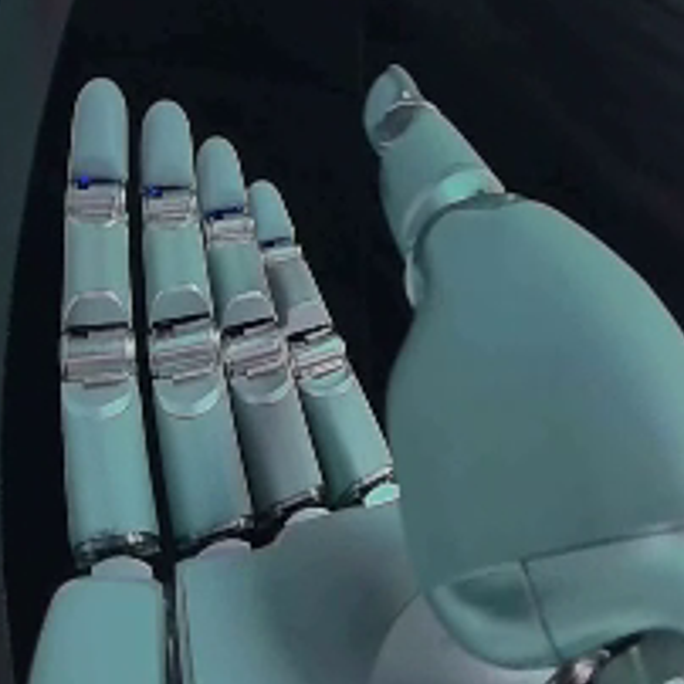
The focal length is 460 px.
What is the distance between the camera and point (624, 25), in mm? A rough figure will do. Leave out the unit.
782
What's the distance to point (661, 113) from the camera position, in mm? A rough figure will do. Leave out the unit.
760
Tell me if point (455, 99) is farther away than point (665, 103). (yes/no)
no
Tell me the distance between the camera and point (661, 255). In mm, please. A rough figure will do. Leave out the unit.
699
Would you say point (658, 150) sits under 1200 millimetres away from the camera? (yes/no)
yes
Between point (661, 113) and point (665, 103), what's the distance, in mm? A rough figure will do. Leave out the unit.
36
